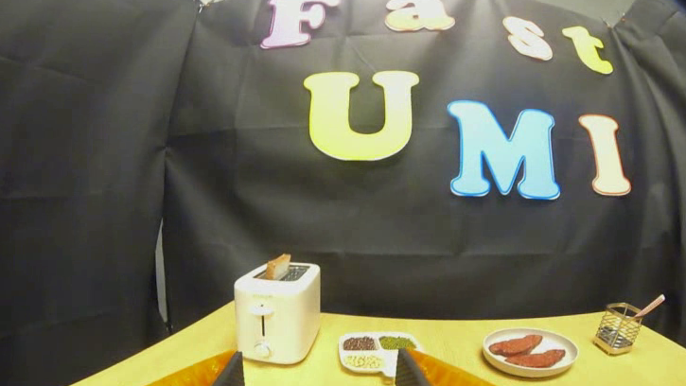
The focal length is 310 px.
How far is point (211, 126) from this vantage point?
0.86m

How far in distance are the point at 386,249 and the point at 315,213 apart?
211 millimetres

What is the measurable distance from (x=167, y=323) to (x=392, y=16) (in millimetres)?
1434

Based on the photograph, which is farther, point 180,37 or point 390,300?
point 180,37

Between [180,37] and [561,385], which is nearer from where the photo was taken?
[561,385]

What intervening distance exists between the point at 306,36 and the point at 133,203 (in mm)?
806

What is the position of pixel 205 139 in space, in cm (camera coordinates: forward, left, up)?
(85.7, 40.4, 19.5)

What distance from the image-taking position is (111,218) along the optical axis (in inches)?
25.80

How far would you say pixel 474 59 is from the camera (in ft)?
2.79

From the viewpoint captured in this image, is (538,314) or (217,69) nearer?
(538,314)

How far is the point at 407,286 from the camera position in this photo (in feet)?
2.45

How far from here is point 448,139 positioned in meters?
0.81

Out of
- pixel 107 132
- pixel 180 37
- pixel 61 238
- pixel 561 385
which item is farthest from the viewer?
pixel 180 37

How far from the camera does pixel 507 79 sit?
826 millimetres

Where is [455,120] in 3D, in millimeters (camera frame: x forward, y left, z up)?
(822, -317, 242)

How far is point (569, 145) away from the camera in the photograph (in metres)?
0.77

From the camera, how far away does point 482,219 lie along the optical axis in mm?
767

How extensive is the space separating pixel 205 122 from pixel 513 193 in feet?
3.02

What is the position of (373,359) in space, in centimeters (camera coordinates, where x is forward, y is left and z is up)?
(42.9, -5.3, -30.4)

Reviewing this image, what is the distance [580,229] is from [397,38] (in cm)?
88.3

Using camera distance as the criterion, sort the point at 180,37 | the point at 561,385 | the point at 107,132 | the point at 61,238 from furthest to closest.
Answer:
the point at 180,37, the point at 107,132, the point at 61,238, the point at 561,385

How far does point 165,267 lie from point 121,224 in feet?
0.75

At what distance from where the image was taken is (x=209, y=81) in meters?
0.90
